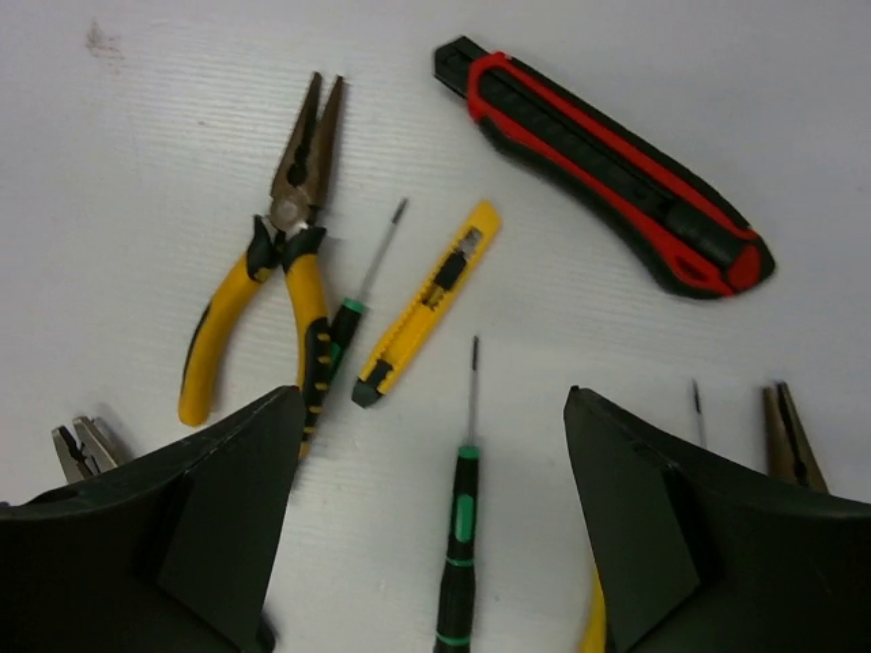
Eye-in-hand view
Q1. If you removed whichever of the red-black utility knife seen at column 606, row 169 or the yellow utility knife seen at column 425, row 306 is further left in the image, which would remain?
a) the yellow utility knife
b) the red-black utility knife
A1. b)

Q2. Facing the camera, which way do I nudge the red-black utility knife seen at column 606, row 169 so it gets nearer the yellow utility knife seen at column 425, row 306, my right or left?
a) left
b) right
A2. b)

